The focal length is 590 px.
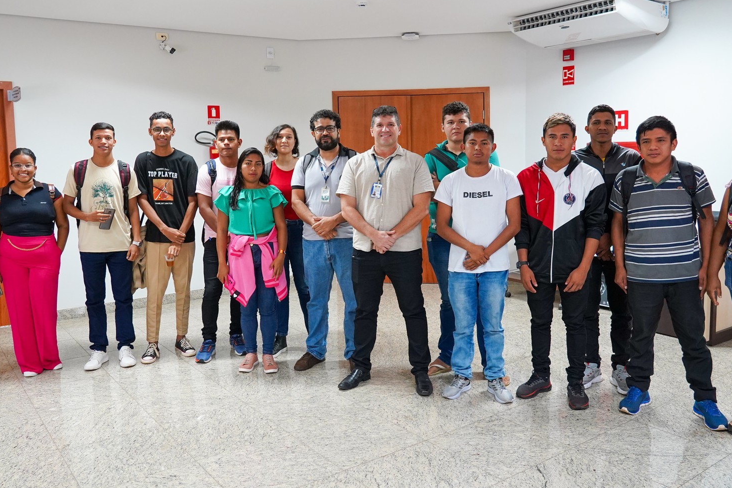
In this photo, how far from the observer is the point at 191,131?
5971 mm

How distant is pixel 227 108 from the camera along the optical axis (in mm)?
6129

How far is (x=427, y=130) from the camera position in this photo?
256 inches

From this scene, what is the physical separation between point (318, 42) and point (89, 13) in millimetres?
2373

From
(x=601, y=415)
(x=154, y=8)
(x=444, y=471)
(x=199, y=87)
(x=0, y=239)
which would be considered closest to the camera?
(x=444, y=471)

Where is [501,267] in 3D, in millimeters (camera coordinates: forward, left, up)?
(3280, -742, -126)

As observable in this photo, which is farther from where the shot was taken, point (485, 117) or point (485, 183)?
point (485, 117)

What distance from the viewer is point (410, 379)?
375cm

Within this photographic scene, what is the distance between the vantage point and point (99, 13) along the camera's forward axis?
198 inches

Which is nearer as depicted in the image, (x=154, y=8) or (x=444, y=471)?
(x=444, y=471)

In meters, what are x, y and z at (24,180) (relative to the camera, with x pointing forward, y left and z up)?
(3.72, 2.18, 0.41)

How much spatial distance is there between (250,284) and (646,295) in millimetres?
2271

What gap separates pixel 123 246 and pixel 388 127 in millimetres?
1999

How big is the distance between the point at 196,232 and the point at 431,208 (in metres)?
3.29

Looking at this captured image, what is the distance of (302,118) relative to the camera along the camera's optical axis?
21.4ft

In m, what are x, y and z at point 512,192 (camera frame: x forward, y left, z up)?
(3.25, -0.80, 0.28)

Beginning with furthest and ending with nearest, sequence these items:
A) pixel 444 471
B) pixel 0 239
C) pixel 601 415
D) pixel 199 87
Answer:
pixel 199 87, pixel 0 239, pixel 601 415, pixel 444 471

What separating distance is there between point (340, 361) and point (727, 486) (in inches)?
90.9

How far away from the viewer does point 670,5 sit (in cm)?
517

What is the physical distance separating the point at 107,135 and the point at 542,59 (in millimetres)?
4388

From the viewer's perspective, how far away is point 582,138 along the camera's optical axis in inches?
237

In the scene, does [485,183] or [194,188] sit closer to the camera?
[485,183]

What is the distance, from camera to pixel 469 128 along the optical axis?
324 cm
